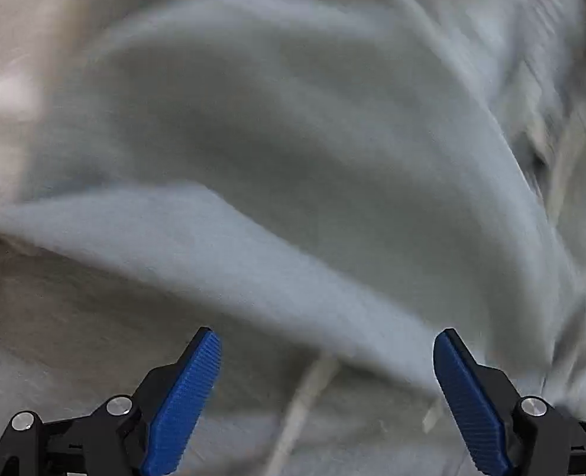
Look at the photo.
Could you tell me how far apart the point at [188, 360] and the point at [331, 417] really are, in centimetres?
9.8 centimetres
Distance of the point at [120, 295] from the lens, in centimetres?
13.2 centimetres
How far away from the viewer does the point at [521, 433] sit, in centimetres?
5.7 centimetres
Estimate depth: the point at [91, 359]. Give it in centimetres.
12.8 centimetres
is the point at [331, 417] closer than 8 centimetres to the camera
no
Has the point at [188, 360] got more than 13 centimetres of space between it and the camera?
no
